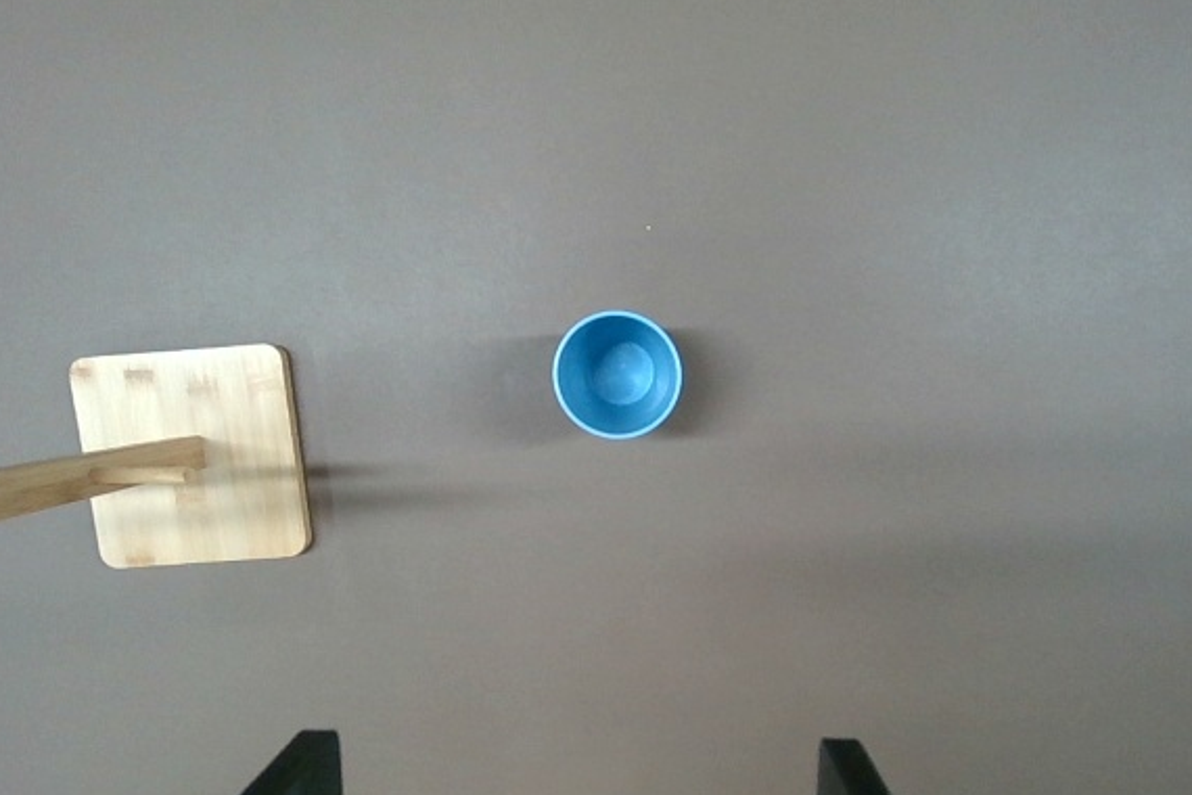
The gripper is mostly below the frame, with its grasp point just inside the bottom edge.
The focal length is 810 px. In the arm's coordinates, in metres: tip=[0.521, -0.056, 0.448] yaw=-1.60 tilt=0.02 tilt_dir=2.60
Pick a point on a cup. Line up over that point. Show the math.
Cup: at (617, 375)
Where the gripper would land: (624, 497)
Error right in the picture ≈ -0.004 m
Error up in the picture ≈ 0.091 m
Picture right, in the arm's axes = (cos(yaw), sin(yaw)) = (cos(-1.60), sin(-1.60)) = (-0.029, -1.000)
Picture up, in the arm's axes = (-sin(yaw), cos(yaw)) = (1.000, -0.029)
Move = error right × picture right + error up × picture up = -0.004 × (-0.029, -1.000) + 0.091 × (1.000, -0.029) = (0.091, 0.001) m
Target = tip + move = (0.521, -0.056) + (0.091, 0.001) = (0.612, -0.055) m
Distance to move = √(0.091² + 0.001²) = 0.091 m
Lined up already (within 0.02 m)? 0.091 ≥ 0.02, so no
